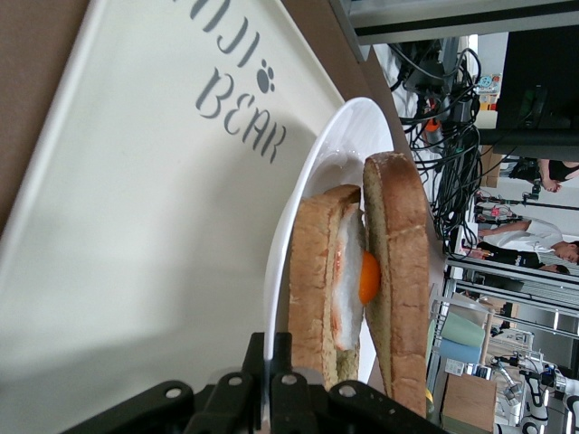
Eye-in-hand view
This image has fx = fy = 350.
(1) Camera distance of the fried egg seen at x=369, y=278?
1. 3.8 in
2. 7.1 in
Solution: 2
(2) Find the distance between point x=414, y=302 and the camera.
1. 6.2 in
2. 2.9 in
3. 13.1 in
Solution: 1
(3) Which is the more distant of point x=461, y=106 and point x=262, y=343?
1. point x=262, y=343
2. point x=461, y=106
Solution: 2
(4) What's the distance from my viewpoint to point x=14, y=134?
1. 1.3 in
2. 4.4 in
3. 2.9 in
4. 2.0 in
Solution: 2
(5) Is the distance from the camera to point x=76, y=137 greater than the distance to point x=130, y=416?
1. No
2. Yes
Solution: 2
